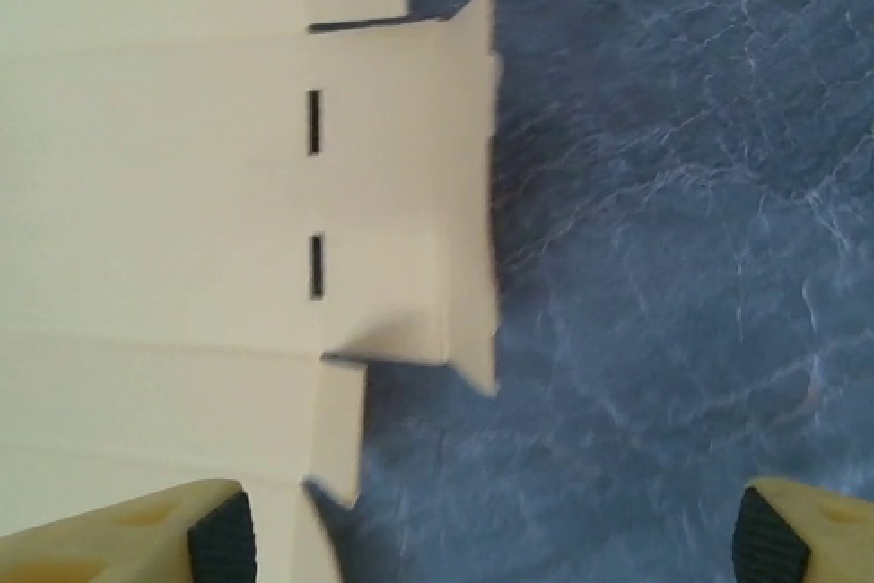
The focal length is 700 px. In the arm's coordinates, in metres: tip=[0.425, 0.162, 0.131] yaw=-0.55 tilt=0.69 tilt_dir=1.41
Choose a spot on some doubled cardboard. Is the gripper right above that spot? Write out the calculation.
Doubled cardboard: at (182, 194)
Going straight down, the gripper lands at: (610, 438)
Gap right in the image ≈ -0.142 m
Gap up in the image ≈ 0.078 m
Image right, in the arm's axes = (cos(yaw), sin(yaw)) = (cos(-0.55), sin(-0.55)) = (0.853, -0.523)
Image up, in the arm's axes = (-sin(yaw), cos(yaw)) = (0.523, 0.853)
Move = gap right × image right + gap up × image up = -0.142 × (0.853, -0.523) + 0.078 × (0.523, 0.853) = (-0.080, 0.141) m
New position = tip + move = (0.425, 0.162) + (-0.080, 0.141) = (0.345, 0.303) m
Distance to move = √((-0.080)² + 0.141²) = 0.162 m
Lined up (within 0.02 m)? 0.162 ≥ 0.02, so no
